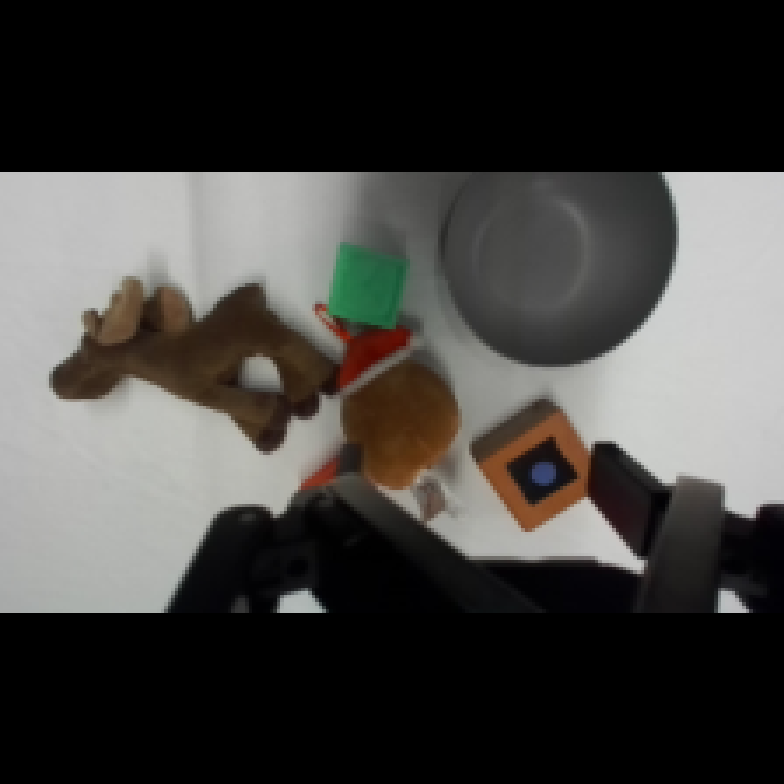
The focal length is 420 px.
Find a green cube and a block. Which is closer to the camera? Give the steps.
Green cube: at (369, 288), depth ~ 33.6 cm
Block: at (537, 463), depth ~ 38.5 cm
Comparison: 33.6 < 38.5
Answer: green cube
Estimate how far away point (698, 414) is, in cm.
42.0
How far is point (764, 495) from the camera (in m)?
0.442
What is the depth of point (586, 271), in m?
0.377
